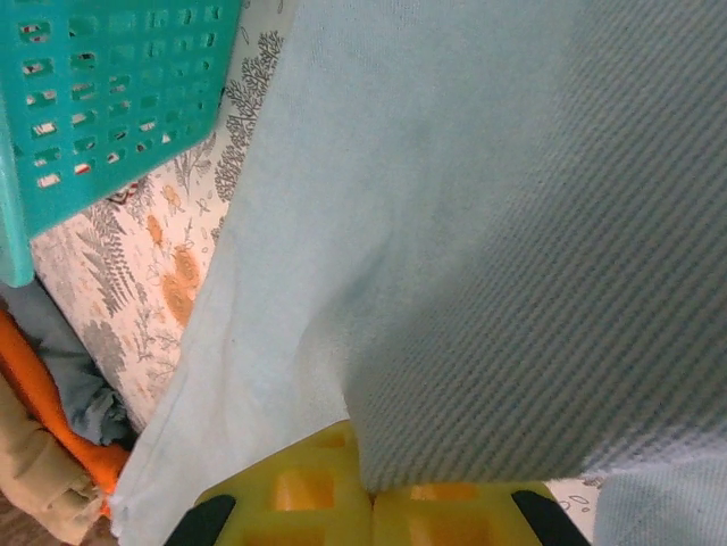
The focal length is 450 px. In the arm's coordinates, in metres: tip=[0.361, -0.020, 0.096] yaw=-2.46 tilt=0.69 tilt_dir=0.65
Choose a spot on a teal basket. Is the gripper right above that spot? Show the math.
Teal basket: pixel (111, 84)
Going straight down, the gripper lands at: (507, 314)
Offset right in the image ≈ -0.132 m
Offset up in the image ≈ 0.070 m
Image right, in the arm's axes = (cos(yaw), sin(yaw)) = (cos(-2.46), sin(-2.46)) = (-0.777, -0.630)
Image up, in the arm's axes = (-sin(yaw), cos(yaw)) = (0.630, -0.777)
Move = offset right × image right + offset up × image up = -0.132 × (-0.777, -0.630) + 0.070 × (0.630, -0.777) = (0.147, 0.029) m
Target = tip + move = (0.361, -0.020) + (0.147, 0.029) = (0.508, 0.009) m
Length of the move = √(0.147² + 0.029²) = 0.150 m
Lined up (within 0.02 m)? 0.150 ≥ 0.02, so no
